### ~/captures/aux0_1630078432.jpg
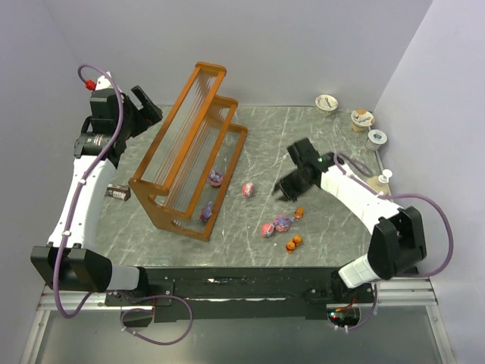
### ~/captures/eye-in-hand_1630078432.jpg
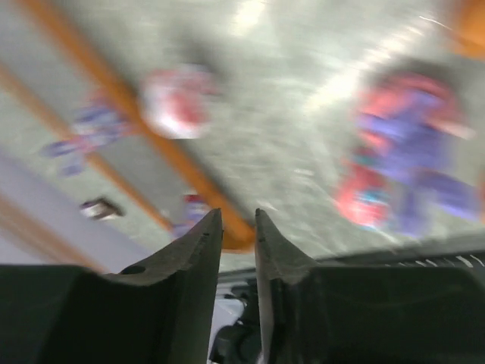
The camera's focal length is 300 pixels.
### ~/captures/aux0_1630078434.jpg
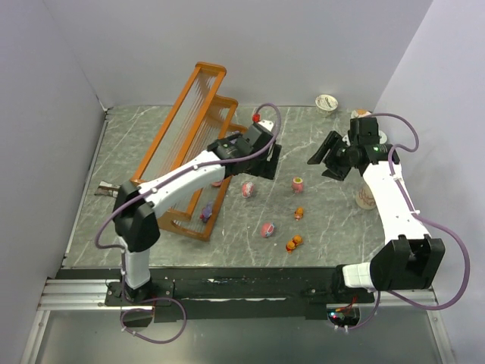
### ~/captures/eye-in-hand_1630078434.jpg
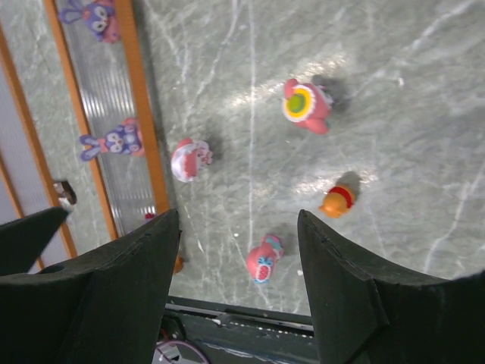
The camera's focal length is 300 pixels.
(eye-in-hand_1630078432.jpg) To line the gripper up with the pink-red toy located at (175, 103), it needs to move five centimetres to the left.
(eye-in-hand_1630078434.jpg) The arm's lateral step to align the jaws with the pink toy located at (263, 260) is two centimetres to the right.
